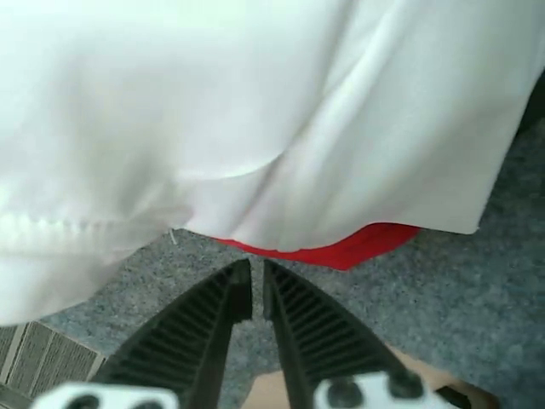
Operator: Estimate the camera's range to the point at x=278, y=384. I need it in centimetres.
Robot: Around 22.0 cm.
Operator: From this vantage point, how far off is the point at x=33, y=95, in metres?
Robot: Around 0.073 m.
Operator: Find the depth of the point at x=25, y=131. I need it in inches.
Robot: Around 3.0 in.
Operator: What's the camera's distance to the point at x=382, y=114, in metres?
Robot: Around 0.107 m.
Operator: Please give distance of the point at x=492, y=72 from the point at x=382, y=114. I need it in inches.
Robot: Around 1.2 in.
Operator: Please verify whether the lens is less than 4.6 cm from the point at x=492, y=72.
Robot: No.
